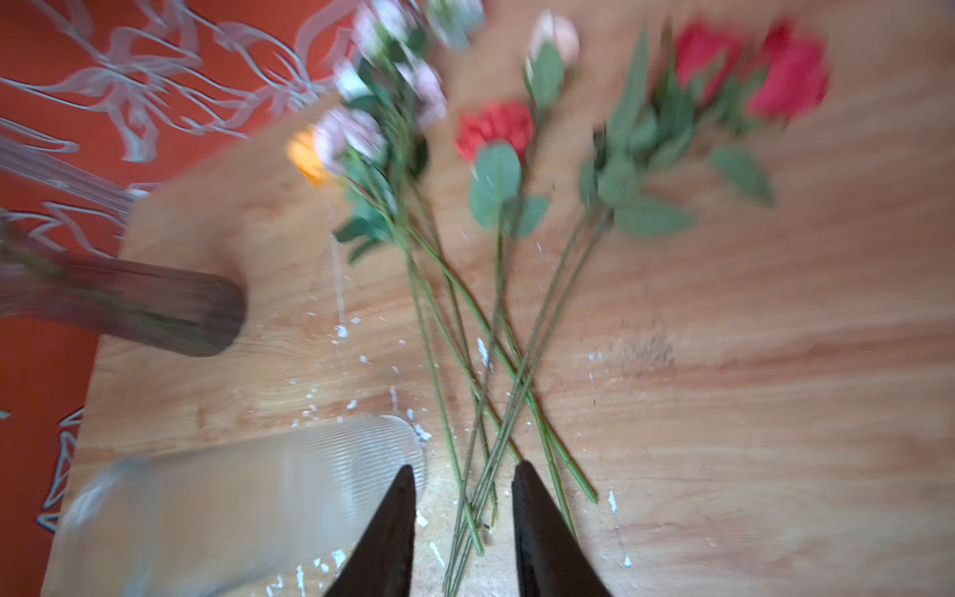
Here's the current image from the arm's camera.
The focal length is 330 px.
Q: Once the picture is rotated 180 degrees, which would have the larger top-origin y pixel value, the dark vase or the red rose at pixel column 505, row 121?
A: the red rose
Q: If this image were projected onto a see-through screen, is the dark vase on the right or left for viewers behind the screen?
A: right
Q: If the robot grabbed at the view's centre and missed the dark vase, which way should the next attempt move, right or left?
A: left
Q: Trimming the image upward from its lower edge, which of the dark vase or the red rose at pixel column 505, row 121 is the last to be trimmed off?
A: the red rose
